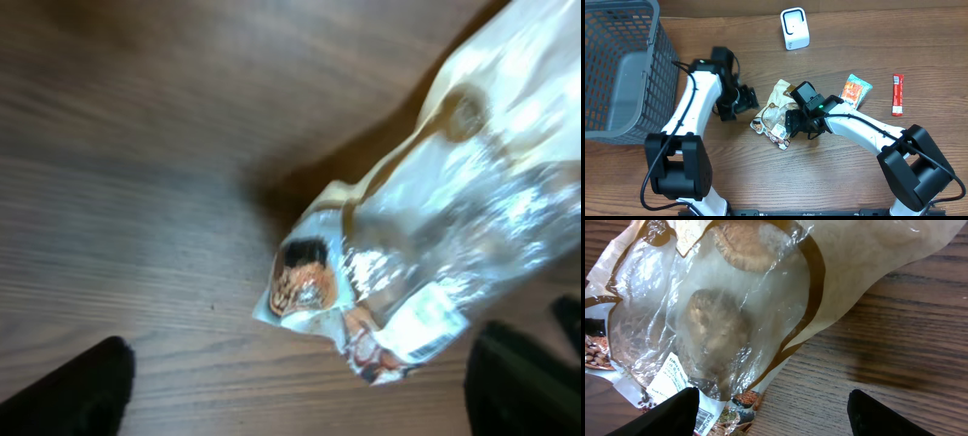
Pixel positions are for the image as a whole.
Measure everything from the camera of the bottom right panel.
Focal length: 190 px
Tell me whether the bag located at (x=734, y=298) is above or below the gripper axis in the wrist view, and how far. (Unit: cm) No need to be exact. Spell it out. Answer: up four centimetres
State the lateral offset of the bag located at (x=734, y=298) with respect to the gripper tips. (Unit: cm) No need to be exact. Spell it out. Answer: left two centimetres
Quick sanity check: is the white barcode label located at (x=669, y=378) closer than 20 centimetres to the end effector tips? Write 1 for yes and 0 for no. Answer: 1
